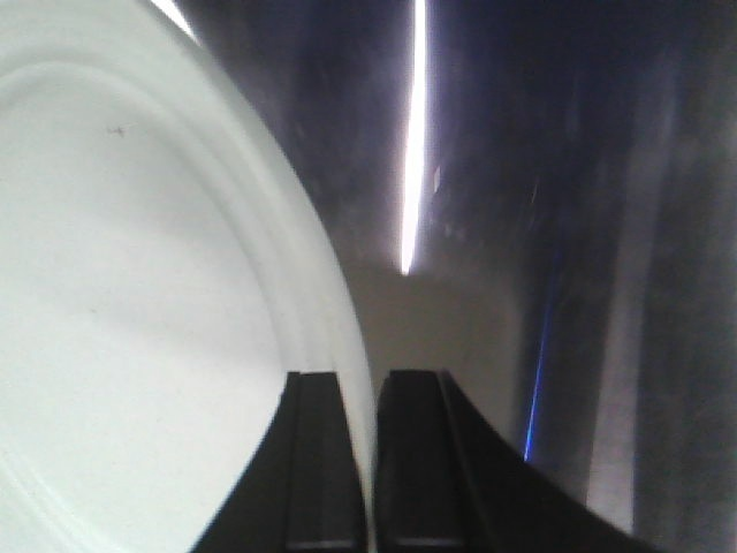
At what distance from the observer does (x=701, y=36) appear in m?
0.24

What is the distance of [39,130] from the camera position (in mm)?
144

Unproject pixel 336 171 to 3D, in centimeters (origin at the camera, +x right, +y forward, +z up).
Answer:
(-1.4, 26.7, 4.0)

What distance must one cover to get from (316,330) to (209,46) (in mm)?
219

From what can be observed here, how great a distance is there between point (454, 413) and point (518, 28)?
0.21 meters

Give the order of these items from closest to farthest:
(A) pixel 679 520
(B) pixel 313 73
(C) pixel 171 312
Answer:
(C) pixel 171 312 → (A) pixel 679 520 → (B) pixel 313 73

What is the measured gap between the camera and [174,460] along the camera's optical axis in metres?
0.16

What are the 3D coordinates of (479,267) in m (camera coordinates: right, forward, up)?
(0.049, 0.251, -0.005)

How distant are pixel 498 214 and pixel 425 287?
45 mm

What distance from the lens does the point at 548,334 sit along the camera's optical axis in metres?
0.24

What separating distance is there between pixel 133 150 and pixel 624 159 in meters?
0.20

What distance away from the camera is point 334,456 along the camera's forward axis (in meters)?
0.09

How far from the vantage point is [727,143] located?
9.17 inches

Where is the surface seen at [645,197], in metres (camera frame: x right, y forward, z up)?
(0.116, 0.239, 0.025)

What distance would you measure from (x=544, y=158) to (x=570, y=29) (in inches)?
2.30

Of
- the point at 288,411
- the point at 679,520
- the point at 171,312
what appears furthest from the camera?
the point at 679,520

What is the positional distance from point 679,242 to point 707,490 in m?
0.10

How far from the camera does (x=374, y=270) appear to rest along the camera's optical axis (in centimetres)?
26.0

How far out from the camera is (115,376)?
0.16 meters

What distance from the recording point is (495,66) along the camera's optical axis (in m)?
0.26

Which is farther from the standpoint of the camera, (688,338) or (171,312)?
(688,338)

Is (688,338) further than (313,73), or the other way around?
(313,73)
